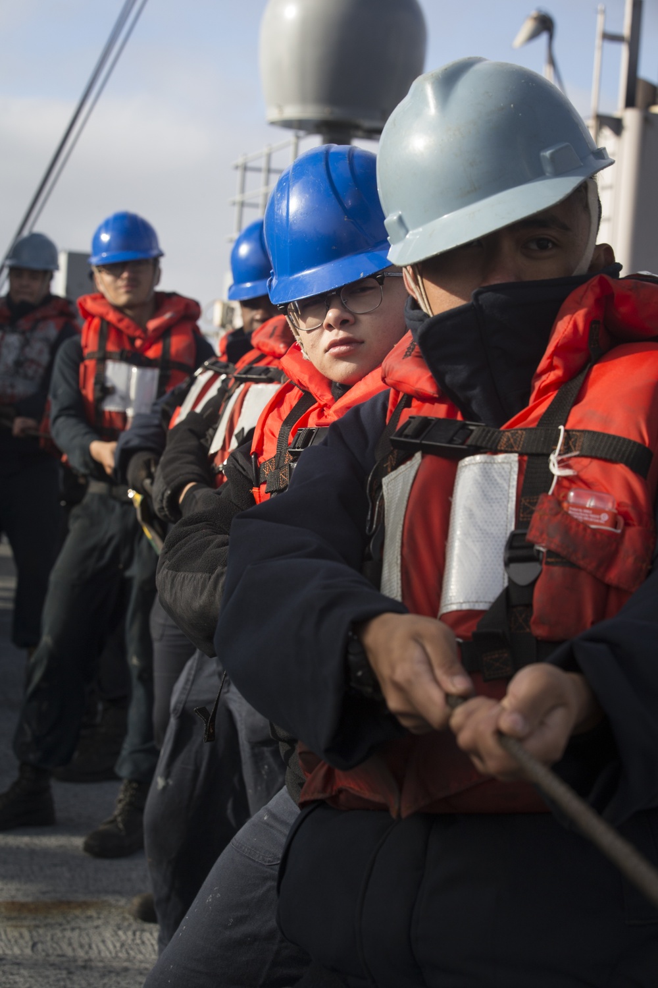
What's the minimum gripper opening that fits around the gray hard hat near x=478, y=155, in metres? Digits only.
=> 0.208
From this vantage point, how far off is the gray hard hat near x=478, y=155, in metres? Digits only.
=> 1.642
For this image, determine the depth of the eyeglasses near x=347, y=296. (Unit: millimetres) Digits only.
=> 2145
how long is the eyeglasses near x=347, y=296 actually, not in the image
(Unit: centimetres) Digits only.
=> 15.3
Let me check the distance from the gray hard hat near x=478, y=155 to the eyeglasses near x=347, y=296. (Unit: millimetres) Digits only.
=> 524
